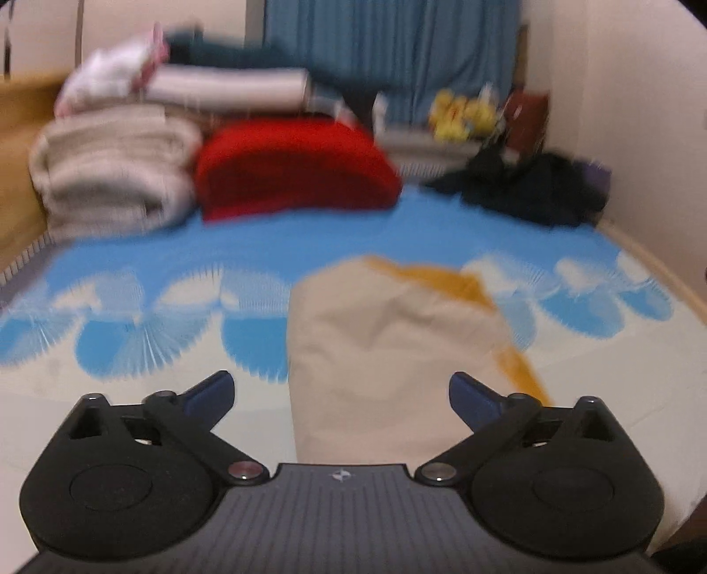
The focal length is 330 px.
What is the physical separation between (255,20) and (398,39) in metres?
0.894

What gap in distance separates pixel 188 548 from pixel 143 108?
102.7 cm

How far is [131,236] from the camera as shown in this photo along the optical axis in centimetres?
77.1

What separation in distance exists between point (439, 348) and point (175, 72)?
3.368 ft

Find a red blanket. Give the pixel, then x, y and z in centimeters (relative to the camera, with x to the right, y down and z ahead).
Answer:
(296, 168), at (-12.8, -33.1, 80.3)

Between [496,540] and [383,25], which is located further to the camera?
[383,25]

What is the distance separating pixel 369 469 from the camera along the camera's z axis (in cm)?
6.1

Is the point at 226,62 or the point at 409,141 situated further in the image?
the point at 409,141

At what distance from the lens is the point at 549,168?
3.084 feet

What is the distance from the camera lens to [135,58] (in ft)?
1.985

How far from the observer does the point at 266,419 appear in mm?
373

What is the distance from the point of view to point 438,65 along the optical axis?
5.440ft

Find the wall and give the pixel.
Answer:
(641, 133)

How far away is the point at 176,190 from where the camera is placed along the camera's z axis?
74.9 cm

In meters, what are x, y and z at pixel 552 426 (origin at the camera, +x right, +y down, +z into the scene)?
(0.061, 0.039, 0.077)

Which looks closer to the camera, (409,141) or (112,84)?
(112,84)

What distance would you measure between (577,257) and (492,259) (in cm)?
32.6

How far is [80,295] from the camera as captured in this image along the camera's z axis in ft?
1.802

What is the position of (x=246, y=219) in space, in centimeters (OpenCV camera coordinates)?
(-27.4, -21.2, 86.3)
